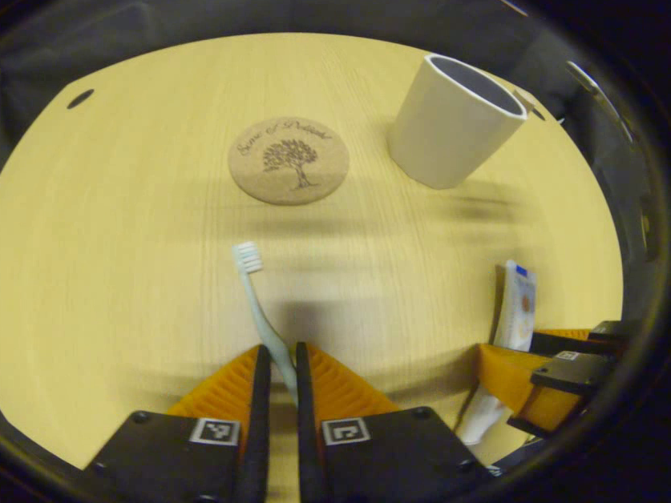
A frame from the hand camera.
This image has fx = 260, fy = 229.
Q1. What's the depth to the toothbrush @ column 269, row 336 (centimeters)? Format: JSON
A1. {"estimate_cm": 14.3}

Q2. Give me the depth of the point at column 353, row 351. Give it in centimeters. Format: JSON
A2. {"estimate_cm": 15.1}

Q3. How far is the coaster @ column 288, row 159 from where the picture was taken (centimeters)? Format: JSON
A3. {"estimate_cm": 17.6}

